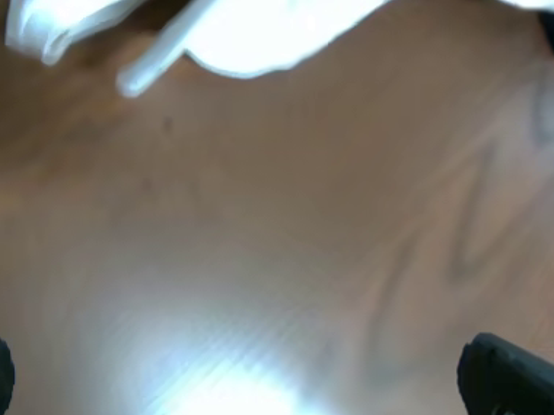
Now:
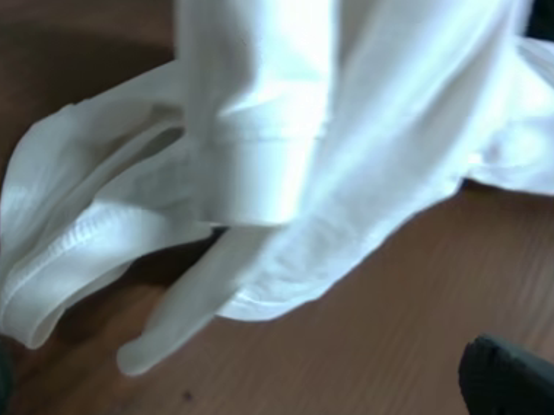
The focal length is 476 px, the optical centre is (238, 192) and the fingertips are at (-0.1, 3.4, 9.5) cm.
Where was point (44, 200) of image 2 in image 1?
out of view
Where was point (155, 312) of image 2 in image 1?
[148, 48]
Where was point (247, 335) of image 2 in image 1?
[222, 87]
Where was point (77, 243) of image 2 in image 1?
out of view
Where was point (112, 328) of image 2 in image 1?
[112, 61]
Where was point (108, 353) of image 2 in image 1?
[107, 80]
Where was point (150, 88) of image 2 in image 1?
out of view
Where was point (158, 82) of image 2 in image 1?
out of view
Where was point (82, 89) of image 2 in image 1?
out of view
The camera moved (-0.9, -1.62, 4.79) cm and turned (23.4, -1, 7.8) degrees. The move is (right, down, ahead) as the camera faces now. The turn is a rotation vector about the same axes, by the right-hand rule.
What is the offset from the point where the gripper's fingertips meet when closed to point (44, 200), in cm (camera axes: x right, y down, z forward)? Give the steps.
Match in image 1: out of view, so can't triangulate
Depth: about 22.9 cm
Right of the camera = (x - centre x) * depth / focal length = (44 - 238) * 22.9 / 476 = -9.3 cm
Down from the camera = (y - centre y) * depth / focal length = (200 - 192) * 22.9 / 476 = 0.4 cm
From the fingertips = (right, down, depth) - fingertips = (-9.3, 0.4, 22.9) - (-0.1, 3.4, 9.5) = (-9.2, -3.0, 13.4) cm
If I closed now, would that point be between the fingertips? no
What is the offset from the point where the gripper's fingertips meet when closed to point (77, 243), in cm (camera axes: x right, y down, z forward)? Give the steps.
Match in image 1: out of view, so can't triangulate
Depth: about 18.2 cm
Right of the camera = (x - centre x) * depth / focal length = (77 - 238) * 18.2 / 476 = -6.2 cm
Down from the camera = (y - centre y) * depth / focal length = (243 - 192) * 18.2 / 476 = 1.9 cm
From the fingertips = (right, down, depth) - fingertips = (-6.2, 1.9, 18.2) - (-0.1, 3.4, 9.5) = (-6.1, -1.5, 8.7) cm
If I closed now, would that point be between the fingertips? no
